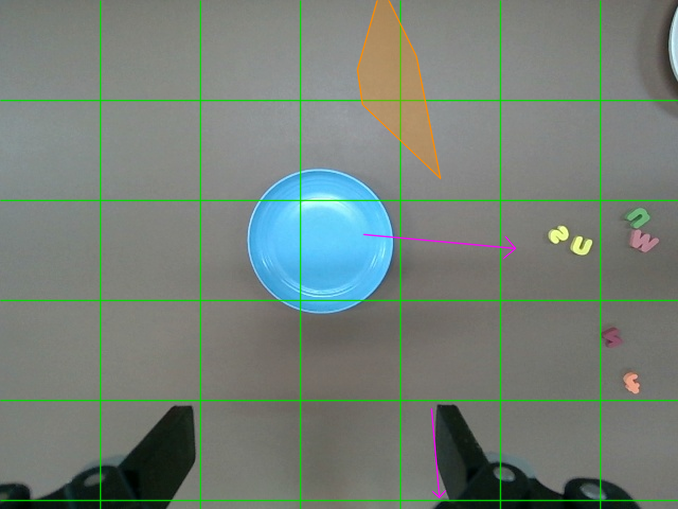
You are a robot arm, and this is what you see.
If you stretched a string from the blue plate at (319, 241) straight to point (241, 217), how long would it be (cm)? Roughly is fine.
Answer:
12 centimeters.
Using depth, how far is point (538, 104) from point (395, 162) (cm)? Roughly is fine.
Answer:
20 centimeters.
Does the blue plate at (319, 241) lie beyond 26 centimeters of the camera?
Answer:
Yes.
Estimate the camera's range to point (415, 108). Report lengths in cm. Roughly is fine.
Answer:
54 centimeters.
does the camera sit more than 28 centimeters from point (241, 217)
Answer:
Yes.
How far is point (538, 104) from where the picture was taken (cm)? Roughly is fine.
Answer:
53 centimeters.
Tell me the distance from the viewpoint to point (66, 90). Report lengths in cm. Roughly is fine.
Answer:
55 centimeters.
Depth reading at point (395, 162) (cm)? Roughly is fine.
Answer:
55 centimeters.
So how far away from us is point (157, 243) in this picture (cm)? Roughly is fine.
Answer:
59 centimeters.
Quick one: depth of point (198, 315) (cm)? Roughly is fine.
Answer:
61 centimeters.
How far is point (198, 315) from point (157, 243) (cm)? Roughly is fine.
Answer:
12 centimeters.
